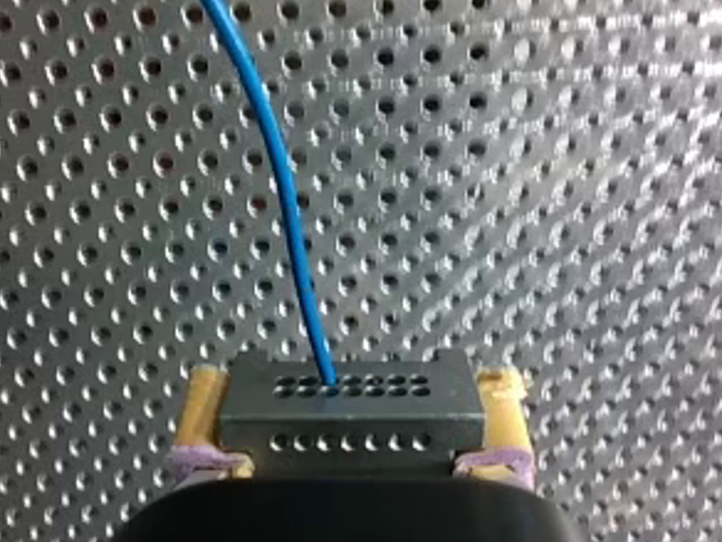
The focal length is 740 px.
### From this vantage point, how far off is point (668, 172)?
Somewhere near 13.2 in.

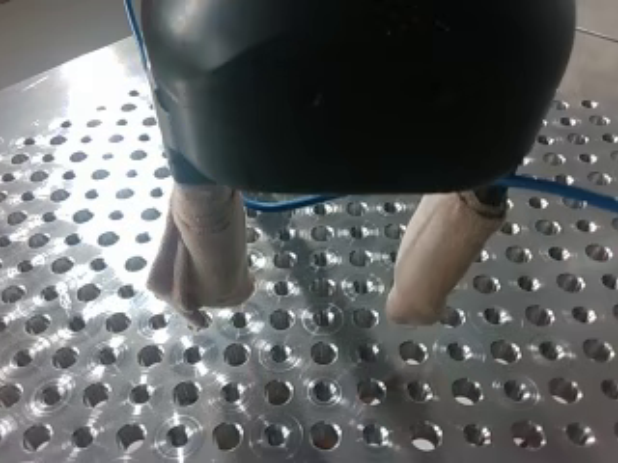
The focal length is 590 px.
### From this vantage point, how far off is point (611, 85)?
Somewhere near 11.8 in.

